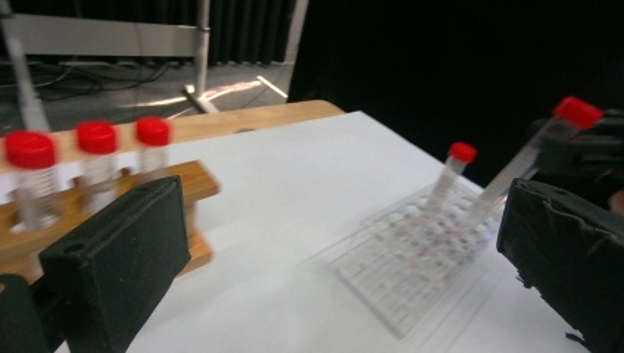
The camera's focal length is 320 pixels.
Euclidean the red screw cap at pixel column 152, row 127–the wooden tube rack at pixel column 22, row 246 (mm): 88
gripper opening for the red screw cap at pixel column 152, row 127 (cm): 1.8
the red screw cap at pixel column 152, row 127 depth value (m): 0.187
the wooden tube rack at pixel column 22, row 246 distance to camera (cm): 16.1
